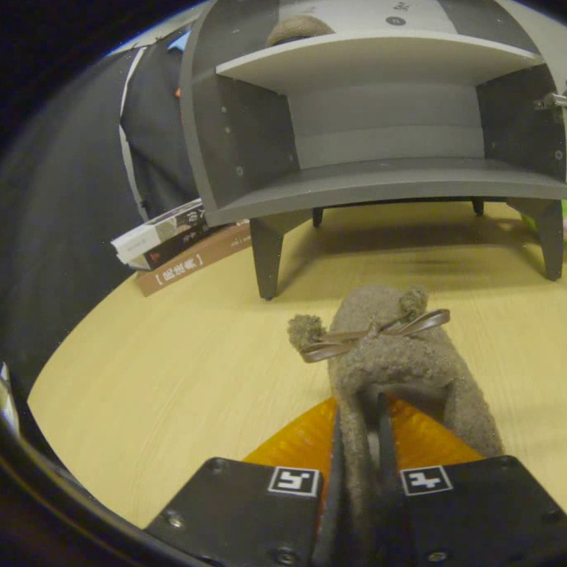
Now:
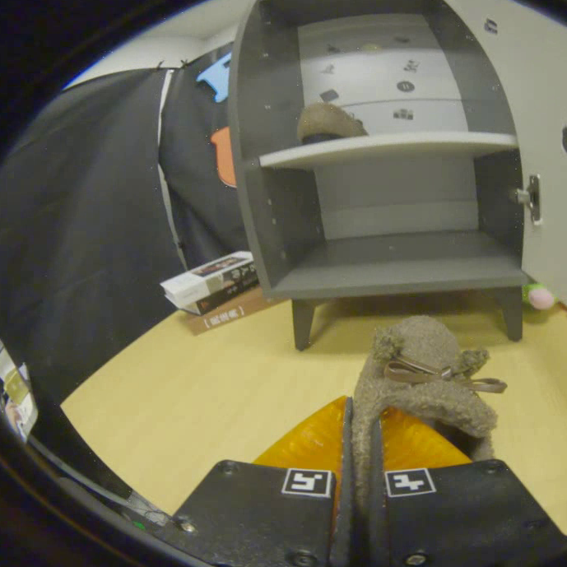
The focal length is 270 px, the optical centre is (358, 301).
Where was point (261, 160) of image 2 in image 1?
[217, 69]
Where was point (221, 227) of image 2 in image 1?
[184, 177]
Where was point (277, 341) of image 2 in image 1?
[240, 293]
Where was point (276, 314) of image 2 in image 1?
[240, 260]
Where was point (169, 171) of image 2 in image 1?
[130, 130]
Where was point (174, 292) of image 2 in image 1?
[119, 245]
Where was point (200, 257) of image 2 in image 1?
[163, 213]
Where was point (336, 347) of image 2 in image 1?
[314, 293]
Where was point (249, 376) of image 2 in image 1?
[202, 338]
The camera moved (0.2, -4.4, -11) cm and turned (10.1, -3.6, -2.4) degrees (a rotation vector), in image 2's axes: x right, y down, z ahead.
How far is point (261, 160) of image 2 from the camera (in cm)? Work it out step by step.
In image 1: (217, 69)
Lens distortion: too large to triangulate
Depth: about 29.7 cm
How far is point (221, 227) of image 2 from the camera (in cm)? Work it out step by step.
In image 1: (184, 177)
Lens distortion: too large to triangulate
Depth: about 83.9 cm
